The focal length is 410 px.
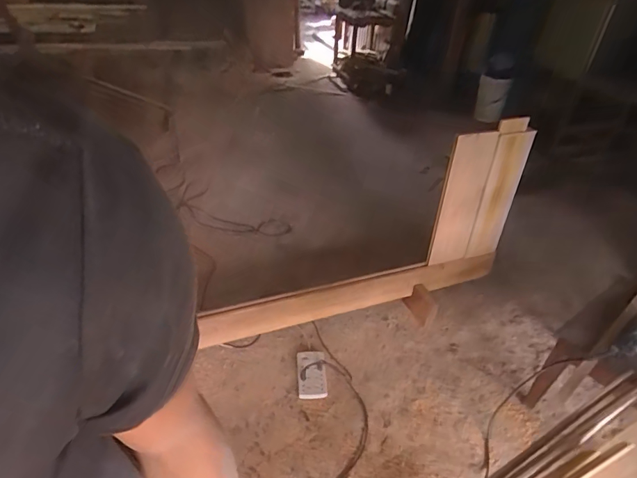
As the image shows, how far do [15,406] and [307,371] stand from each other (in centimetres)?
156.1

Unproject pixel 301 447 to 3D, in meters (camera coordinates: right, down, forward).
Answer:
(-0.059, 0.735, 1.413)

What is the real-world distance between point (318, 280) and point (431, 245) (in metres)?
0.595

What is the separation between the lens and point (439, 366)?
5.579 feet

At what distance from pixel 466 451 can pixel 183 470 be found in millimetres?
1351

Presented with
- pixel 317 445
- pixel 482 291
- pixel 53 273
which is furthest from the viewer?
pixel 482 291

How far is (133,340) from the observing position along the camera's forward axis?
164 mm

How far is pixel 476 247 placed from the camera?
6.219 feet

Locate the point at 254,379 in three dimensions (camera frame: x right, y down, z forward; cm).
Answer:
(-25.3, 56.3, 162.1)

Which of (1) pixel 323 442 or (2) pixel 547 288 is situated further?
(2) pixel 547 288

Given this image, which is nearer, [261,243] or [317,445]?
[317,445]

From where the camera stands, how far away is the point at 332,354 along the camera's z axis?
172.1 cm

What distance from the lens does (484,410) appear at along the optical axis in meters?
1.528

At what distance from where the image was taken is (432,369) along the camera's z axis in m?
1.692

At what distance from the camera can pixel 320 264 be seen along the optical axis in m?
2.152

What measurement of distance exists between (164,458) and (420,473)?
127.3 cm

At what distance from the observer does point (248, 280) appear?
2.223m

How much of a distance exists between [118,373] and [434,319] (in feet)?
6.072

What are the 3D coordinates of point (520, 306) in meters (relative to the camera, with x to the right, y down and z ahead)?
(1.020, 0.343, 2.043)

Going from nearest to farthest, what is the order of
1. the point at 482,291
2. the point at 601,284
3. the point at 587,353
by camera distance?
the point at 587,353, the point at 601,284, the point at 482,291

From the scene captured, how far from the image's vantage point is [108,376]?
0.159 metres

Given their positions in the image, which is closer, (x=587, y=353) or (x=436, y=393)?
(x=587, y=353)

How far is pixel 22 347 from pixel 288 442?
1.465 m
